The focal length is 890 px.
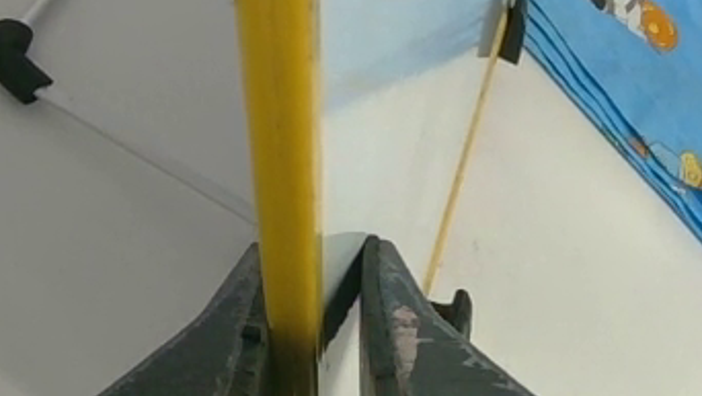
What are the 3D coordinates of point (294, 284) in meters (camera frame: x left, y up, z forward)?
(0.006, -0.010, 0.101)

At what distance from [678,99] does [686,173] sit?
0.05m

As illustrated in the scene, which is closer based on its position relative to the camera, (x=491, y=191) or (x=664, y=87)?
(x=491, y=191)

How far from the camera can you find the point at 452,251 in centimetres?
33.4

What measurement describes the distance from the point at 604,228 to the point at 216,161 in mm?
199

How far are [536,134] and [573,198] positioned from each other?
0.107 ft

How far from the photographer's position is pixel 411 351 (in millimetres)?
97

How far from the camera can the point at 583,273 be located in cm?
37.9

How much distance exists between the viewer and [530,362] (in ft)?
1.10

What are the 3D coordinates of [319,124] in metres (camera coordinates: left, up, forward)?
(0.003, 0.007, 0.087)

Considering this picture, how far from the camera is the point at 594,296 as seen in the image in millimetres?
378

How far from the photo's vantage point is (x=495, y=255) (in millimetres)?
348

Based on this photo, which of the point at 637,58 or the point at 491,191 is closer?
the point at 491,191

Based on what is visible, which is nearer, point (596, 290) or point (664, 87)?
point (596, 290)

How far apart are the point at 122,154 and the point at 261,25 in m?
0.20

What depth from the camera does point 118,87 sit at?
27.1cm

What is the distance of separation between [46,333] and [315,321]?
0.14 m

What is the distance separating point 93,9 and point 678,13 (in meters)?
0.38

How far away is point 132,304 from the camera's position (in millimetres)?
244

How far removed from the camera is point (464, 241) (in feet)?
1.12

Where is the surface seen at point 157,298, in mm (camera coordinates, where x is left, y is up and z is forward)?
(55, -28, 250)
